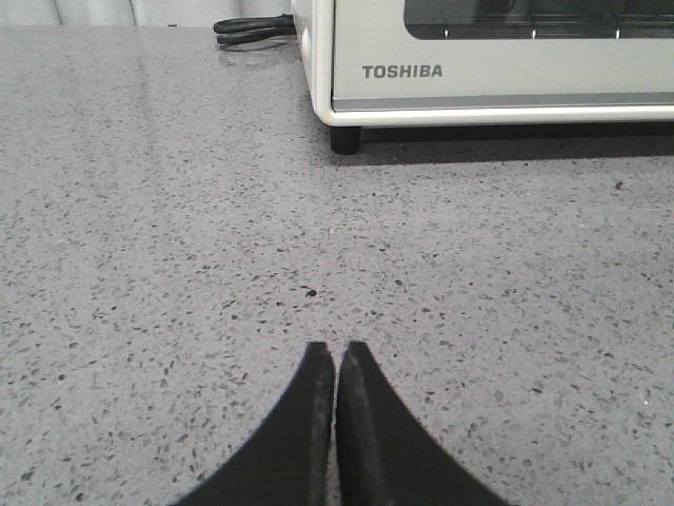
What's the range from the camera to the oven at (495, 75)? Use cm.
25.8 centimeters
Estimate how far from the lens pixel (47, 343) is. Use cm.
17.8 centimeters
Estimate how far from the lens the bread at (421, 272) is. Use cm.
I'd need a view that shows the bread, and this one doesn't.
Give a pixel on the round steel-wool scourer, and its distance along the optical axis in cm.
This image doesn't seem to have a round steel-wool scourer in it.
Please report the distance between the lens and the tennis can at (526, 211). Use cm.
This photo doesn't show any tennis can.
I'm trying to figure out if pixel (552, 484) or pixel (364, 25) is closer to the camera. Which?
pixel (552, 484)
